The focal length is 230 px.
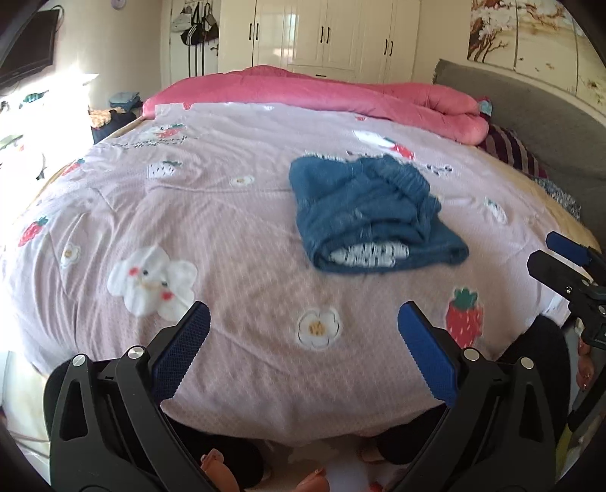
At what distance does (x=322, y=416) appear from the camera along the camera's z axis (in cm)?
14.8

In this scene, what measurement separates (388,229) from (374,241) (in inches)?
0.63

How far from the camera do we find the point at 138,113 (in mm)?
1443

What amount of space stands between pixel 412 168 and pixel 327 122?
1.430 feet

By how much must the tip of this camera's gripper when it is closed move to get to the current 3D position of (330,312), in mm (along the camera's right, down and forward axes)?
(22, 20, 45)

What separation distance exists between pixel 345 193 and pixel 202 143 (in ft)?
1.202

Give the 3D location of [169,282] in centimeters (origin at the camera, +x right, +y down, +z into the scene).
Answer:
(-11.9, 3.6, 18.1)

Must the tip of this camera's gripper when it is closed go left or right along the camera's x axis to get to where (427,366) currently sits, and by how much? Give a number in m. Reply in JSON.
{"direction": "right", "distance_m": 0.051}

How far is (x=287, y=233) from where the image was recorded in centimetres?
23.7

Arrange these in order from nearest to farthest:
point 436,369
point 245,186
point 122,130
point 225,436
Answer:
point 436,369 → point 225,436 → point 245,186 → point 122,130

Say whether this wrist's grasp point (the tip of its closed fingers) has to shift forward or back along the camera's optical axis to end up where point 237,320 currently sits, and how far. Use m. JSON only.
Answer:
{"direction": "forward", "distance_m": 0.037}

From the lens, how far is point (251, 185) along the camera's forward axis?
31.3cm

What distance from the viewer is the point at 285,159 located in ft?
1.258

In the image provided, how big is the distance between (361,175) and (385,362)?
0.188 m

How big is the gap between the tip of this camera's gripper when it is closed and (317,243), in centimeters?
5.8

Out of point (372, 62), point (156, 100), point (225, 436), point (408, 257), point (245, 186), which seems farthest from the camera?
point (372, 62)

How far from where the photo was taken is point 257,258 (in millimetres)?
208

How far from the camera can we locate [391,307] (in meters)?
0.182

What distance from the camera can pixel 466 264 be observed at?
0.218m

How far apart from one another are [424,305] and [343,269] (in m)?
0.083

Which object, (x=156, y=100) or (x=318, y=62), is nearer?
(x=156, y=100)

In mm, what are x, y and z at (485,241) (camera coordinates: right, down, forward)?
(254, -1, 252)

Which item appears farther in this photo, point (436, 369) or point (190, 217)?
point (190, 217)

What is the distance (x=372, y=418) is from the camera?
6.21 inches

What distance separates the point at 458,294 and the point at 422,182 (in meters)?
0.122

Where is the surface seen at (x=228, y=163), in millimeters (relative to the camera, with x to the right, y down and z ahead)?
(-125, -132, 362)

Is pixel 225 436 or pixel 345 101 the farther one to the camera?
pixel 345 101
